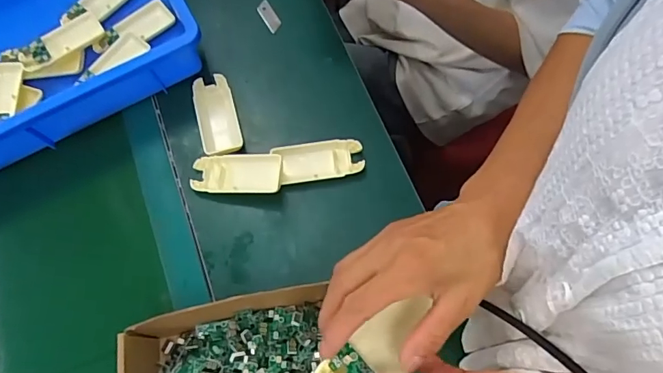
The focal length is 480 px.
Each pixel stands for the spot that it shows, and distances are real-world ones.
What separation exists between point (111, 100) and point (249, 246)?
0.24 meters

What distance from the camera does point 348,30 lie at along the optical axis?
83.6 centimetres

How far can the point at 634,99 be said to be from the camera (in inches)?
7.06

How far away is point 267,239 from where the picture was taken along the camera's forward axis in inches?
21.21

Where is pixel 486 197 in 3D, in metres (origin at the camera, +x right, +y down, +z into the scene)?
(0.101, 0.007, 0.311)

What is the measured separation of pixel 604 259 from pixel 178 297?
0.44 m

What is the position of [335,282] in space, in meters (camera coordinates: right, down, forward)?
(0.003, 0.064, 0.319)

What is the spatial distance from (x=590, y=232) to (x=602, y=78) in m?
0.07

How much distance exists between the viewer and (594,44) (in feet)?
0.78

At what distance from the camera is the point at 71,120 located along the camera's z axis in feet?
1.85

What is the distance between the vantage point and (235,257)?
534 mm

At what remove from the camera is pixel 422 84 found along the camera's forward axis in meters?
0.75

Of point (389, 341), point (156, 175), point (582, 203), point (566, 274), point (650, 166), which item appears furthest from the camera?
point (156, 175)

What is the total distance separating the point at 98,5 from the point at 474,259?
608mm

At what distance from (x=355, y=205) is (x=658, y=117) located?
15.48 inches

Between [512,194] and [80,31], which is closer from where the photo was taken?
[512,194]

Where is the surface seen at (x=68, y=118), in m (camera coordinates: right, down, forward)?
(-0.306, -0.079, 0.558)

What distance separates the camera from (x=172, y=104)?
0.60m

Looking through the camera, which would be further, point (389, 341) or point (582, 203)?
point (389, 341)

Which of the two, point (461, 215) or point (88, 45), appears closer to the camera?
point (461, 215)

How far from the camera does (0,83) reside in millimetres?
599

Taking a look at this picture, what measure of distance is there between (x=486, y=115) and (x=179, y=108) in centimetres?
47.2

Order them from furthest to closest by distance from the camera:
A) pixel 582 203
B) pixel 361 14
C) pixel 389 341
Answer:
pixel 361 14, pixel 389 341, pixel 582 203
